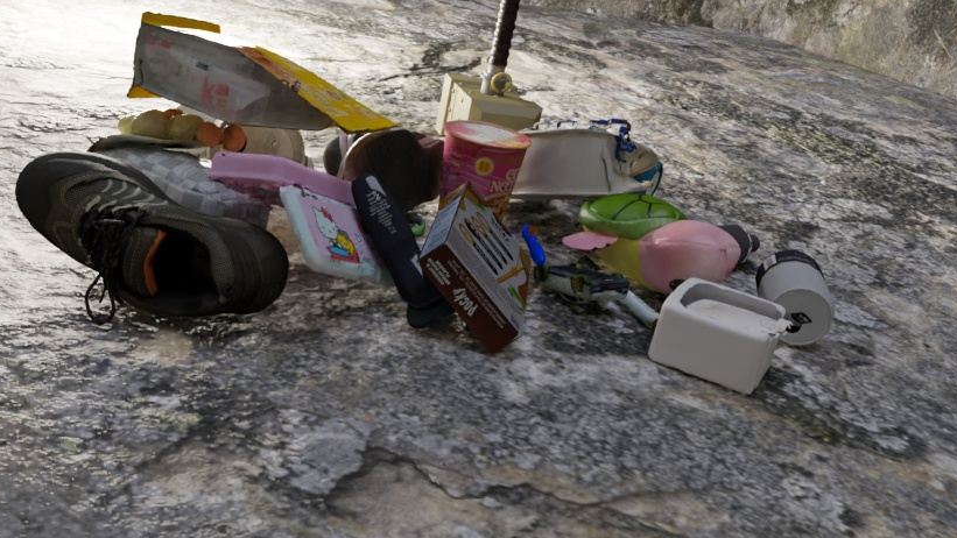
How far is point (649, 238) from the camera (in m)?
1.055
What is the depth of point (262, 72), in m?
0.960
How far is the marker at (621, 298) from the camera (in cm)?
104.3
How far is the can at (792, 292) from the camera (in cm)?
103.8
